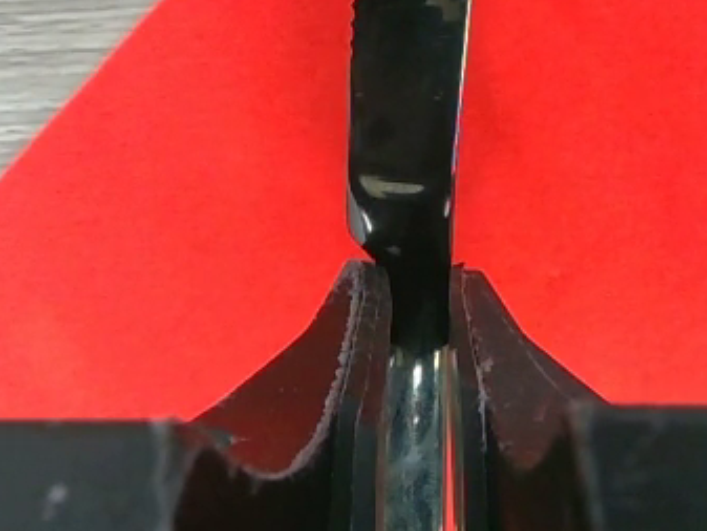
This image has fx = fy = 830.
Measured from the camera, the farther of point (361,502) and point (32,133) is point (32,133).
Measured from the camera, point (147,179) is 7 inches away.
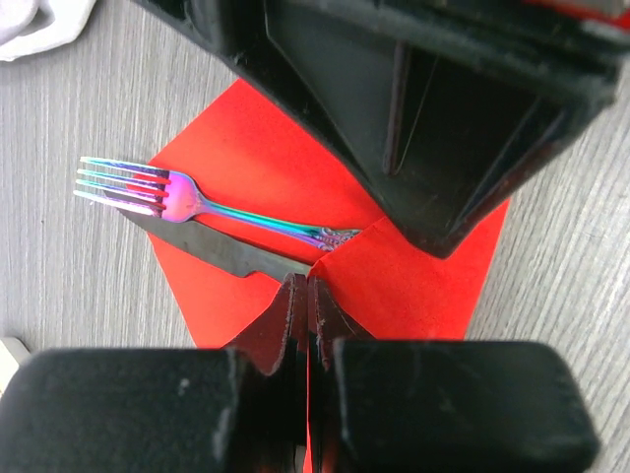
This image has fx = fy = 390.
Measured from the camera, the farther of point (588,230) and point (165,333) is point (165,333).
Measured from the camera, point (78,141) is 10 inches away.
